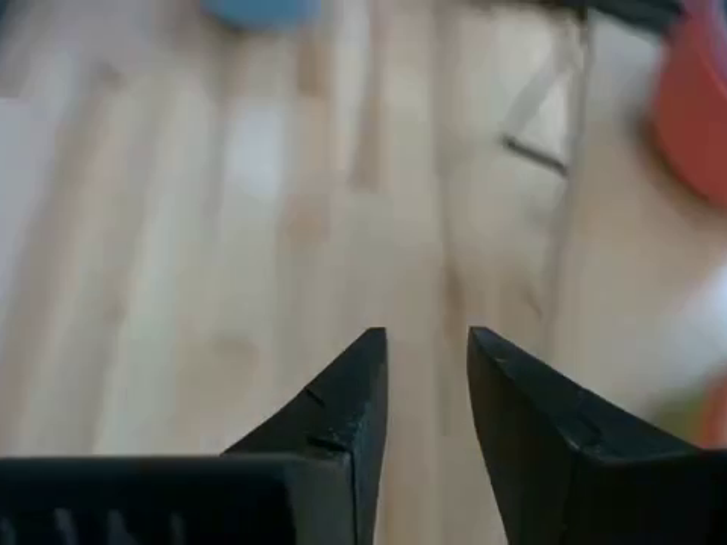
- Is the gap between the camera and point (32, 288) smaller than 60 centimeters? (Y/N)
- Y.
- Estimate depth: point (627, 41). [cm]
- 31.4 centimeters.
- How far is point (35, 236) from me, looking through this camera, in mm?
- 347 millimeters.
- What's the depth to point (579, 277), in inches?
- 9.4 inches.
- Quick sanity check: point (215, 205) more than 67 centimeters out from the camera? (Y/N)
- N.
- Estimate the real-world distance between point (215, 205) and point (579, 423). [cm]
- 35.3 centimeters.
